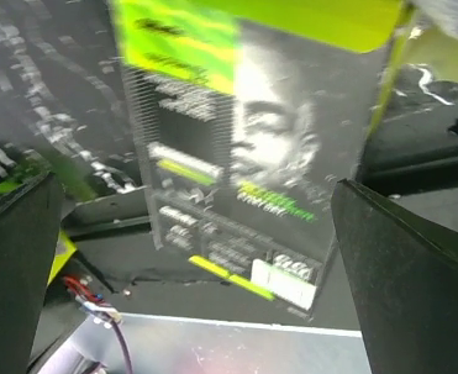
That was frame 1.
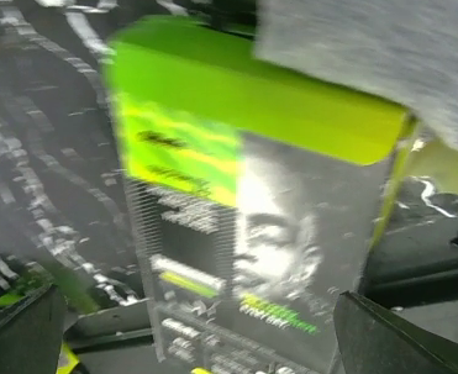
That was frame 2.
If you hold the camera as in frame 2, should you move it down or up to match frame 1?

Down.

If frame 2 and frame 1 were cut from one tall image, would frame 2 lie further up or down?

Up.

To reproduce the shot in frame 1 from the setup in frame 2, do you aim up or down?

Down.

